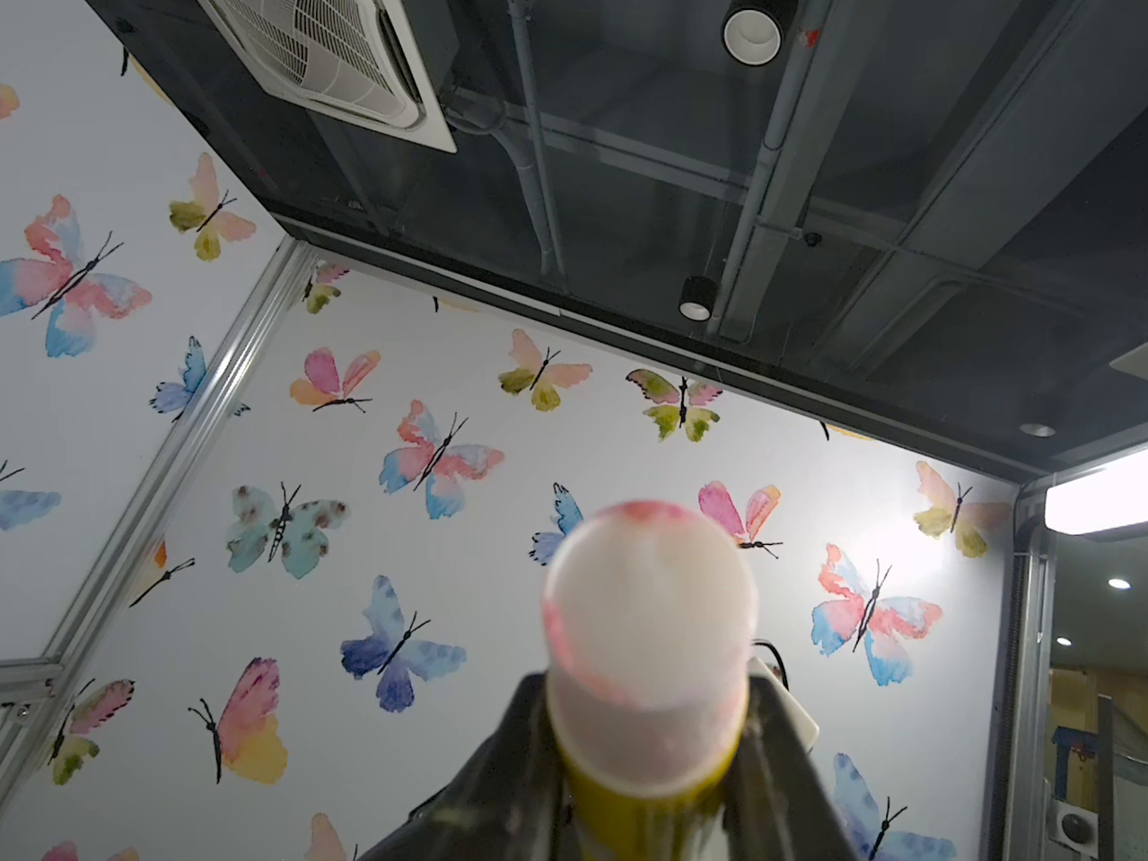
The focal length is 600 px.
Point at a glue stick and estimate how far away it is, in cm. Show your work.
Position in the image: (652, 592)
Endpoints: (546, 693), (747, 693)
Size in pixels = 747 - 546 = 201 px
True size: about 2.2 cm
Depth = focal length * true size / size in pixels = 600 * 2.2 / 201 = 6.6 cm
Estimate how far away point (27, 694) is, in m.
0.620
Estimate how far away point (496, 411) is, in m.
0.768
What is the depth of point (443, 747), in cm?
64.7
